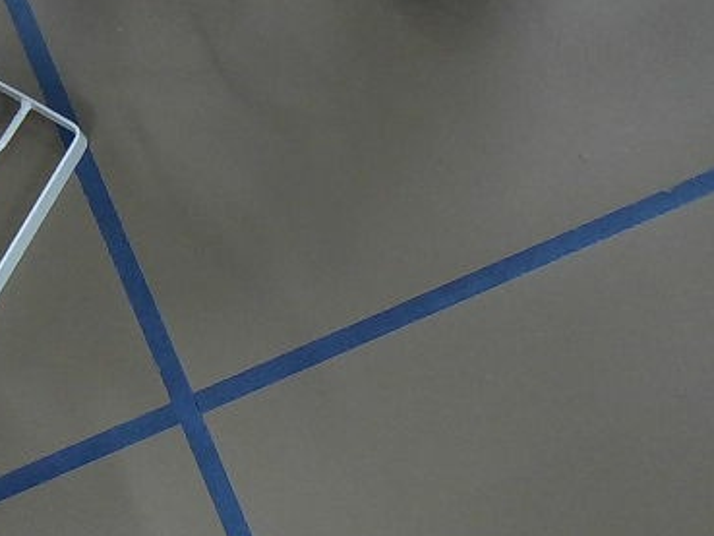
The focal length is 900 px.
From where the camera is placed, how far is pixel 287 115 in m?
0.408

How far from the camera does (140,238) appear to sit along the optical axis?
394mm

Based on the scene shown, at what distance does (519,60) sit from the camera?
0.418m

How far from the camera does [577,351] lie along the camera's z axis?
1.298ft

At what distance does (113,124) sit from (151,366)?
4.32 inches

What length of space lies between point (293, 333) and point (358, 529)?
88 millimetres

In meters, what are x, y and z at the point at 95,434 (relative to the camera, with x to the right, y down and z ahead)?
(-0.112, 0.071, 0.377)

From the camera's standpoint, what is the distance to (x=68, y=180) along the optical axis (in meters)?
0.396

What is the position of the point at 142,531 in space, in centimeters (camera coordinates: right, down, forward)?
(-9.1, 11.1, 37.1)

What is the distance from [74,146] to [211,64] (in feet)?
0.234

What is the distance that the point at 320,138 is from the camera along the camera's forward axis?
40.7cm

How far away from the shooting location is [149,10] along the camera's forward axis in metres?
0.413

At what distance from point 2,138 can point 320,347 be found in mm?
167

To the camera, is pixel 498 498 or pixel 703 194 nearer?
pixel 498 498

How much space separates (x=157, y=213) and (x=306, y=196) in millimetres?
66

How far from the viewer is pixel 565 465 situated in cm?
38.6

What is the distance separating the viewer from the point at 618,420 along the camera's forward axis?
391 mm

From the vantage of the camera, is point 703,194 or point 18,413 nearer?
point 18,413

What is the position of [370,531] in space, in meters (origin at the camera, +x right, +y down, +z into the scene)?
(0.006, 0.112, 0.377)

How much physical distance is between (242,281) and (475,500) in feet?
0.451
